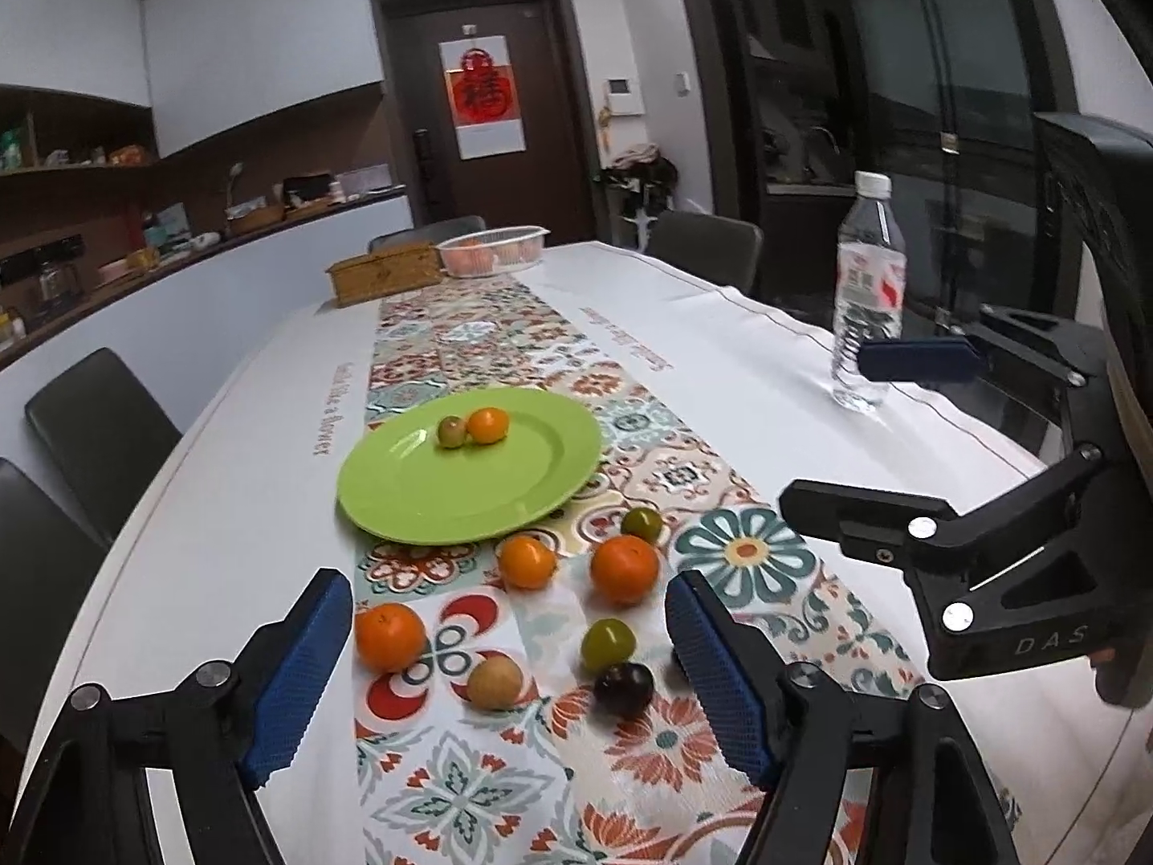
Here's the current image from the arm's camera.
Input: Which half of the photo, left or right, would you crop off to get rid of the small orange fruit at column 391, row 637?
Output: left
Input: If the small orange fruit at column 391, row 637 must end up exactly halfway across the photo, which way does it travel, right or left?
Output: right
